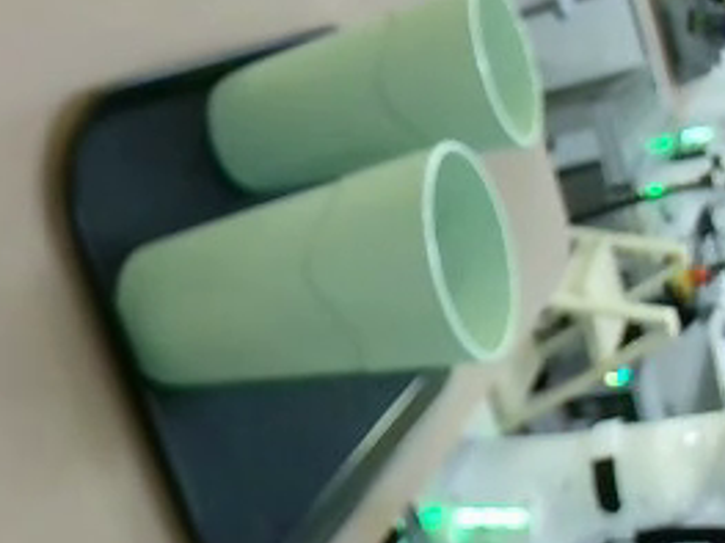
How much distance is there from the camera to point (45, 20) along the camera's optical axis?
429mm

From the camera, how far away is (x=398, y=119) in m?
0.474

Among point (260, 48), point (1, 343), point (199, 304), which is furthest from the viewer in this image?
point (260, 48)

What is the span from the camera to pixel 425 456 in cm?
68.1

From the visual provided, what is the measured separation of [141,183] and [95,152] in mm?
32

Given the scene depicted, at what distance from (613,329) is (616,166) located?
547 millimetres

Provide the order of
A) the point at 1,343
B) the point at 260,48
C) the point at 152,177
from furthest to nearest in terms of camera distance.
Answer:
the point at 260,48, the point at 152,177, the point at 1,343

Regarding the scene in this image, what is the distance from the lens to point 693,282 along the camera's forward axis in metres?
2.467

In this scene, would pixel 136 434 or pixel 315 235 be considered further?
pixel 136 434

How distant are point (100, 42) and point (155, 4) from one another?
0.190 feet

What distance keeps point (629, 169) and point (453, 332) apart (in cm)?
222.1

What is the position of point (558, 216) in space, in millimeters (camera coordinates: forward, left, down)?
(1079, -213, -59)

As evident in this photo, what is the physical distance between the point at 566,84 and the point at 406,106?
2723 millimetres

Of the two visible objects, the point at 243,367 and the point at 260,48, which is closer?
the point at 243,367

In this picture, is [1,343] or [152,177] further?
[152,177]

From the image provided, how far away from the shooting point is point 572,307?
2.083m

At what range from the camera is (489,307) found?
1.400 ft

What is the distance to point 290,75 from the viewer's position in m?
0.501

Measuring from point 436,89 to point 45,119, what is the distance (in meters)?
0.177

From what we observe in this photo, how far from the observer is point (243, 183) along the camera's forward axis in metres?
0.536

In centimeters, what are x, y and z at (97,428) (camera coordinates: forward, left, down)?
(41.6, 11.2, 6.7)

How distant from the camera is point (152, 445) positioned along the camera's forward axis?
44.4cm

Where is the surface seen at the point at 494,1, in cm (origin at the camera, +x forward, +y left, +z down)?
(49.9, -6.8, -13.7)
